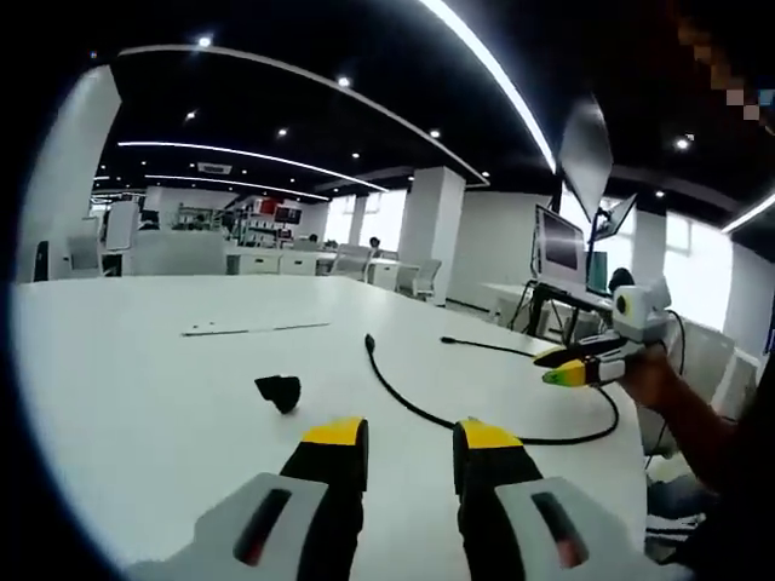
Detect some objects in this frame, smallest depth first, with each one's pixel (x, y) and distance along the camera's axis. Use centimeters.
- small black object: [285, 392], 20.9 cm
- computer monitor: [558, 243], 69.7 cm
- office chair: [354, 265], 278.5 cm
- office chair: [420, 286], 382.1 cm
- computer monitor: [283, 214], 486.6 cm

